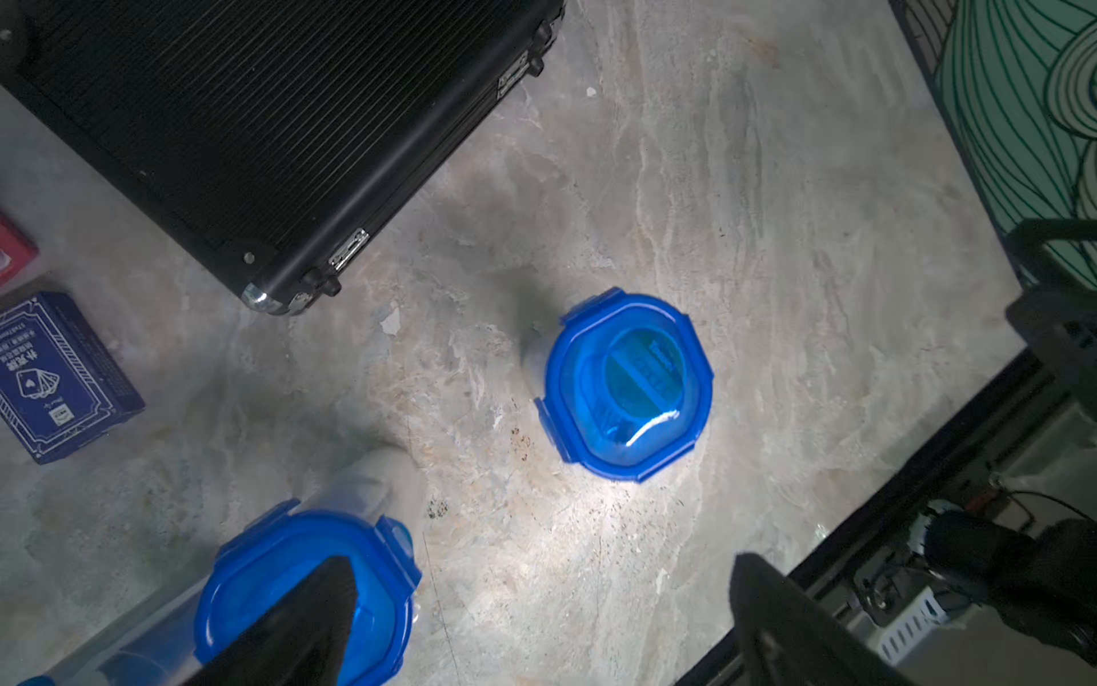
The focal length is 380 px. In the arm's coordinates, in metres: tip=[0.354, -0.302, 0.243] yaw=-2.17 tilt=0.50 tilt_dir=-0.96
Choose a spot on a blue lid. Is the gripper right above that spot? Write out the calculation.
Blue lid: at (626, 403)
Where the gripper would land: (487, 415)
Offset right in the image ~ 0.060 m
Offset up in the image ~ 0.026 m
Image right, in the arm's axes = (cos(yaw), sin(yaw)) = (cos(-2.17), sin(-2.17)) = (-0.564, -0.826)
Image up, in the arm's axes = (-sin(yaw), cos(yaw)) = (0.826, -0.564)
Move = offset right * image right + offset up * image up = 0.060 * (-0.564, -0.826) + 0.026 * (0.826, -0.564) = (-0.012, -0.064) m
New position = tip + move = (0.354, -0.302) + (-0.012, -0.064) = (0.342, -0.366) m
Length of the move = sqrt((-0.012)**2 + (-0.064)**2) = 0.065 m
Lined up (within 0.02 m)? 0.065 >= 0.02, so no
